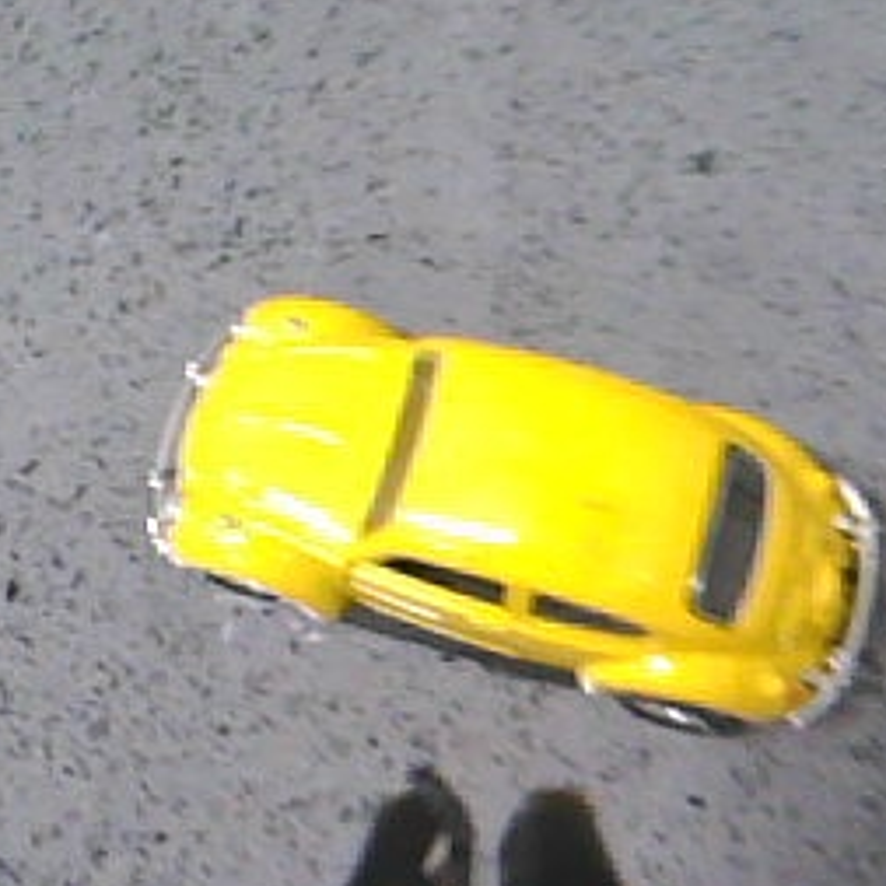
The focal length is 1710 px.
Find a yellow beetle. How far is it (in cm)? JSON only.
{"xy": [607, 530], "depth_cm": 24.7}
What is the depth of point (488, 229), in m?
0.300
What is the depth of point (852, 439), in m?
0.287
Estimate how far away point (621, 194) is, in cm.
30.2
